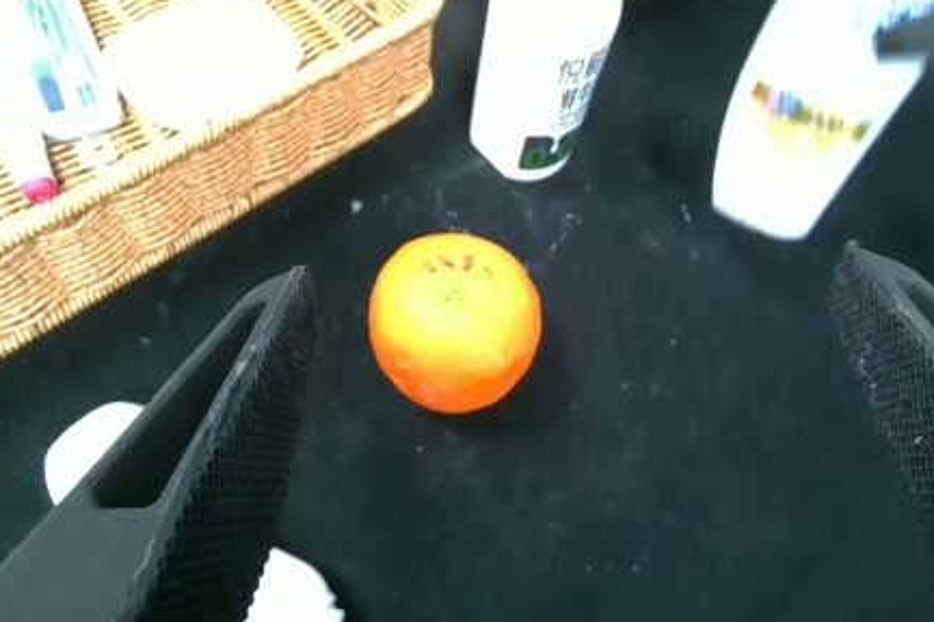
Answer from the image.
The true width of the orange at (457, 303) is 0.068 m.
